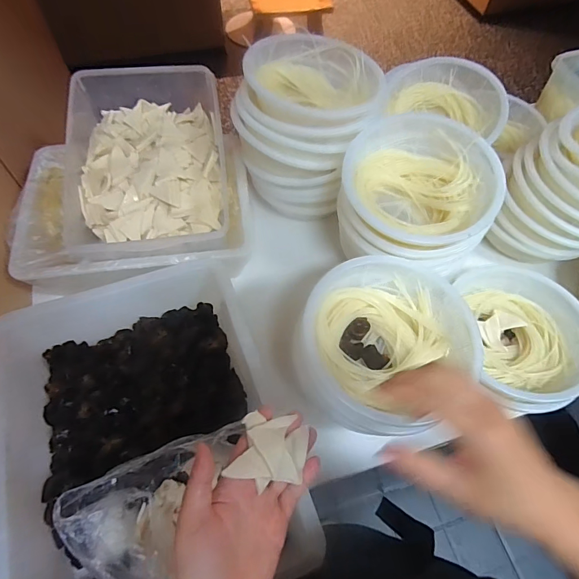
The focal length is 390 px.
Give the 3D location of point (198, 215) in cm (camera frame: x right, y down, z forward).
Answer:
(-12.9, -10.4, 55.8)

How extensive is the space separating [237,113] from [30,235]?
319 mm

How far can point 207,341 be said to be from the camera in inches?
19.46

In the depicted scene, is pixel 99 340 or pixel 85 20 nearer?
pixel 99 340

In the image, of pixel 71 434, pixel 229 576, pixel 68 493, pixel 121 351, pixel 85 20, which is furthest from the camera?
pixel 85 20

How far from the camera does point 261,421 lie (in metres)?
0.33

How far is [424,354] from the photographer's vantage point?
0.44 metres

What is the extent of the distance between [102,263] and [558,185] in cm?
59.9

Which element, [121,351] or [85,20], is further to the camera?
[85,20]

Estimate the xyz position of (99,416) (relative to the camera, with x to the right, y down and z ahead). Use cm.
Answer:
(-22.3, 14.9, 46.3)

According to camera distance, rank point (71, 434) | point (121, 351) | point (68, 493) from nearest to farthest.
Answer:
point (68, 493), point (71, 434), point (121, 351)

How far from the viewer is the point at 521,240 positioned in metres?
0.59

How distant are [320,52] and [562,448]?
3.409 feet

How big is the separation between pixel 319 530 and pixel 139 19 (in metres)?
2.23

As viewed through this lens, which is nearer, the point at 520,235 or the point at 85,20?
the point at 520,235

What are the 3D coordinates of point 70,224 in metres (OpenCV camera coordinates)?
(-0.275, -0.081, 0.494)

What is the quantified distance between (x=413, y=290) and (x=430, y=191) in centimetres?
13.9

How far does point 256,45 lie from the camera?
20.89 inches

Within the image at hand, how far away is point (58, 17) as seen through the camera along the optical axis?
5.460 feet

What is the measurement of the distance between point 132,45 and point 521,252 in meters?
2.03

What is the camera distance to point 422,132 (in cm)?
50.6

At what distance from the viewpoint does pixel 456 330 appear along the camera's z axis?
44.4cm

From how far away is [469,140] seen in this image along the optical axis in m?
0.48
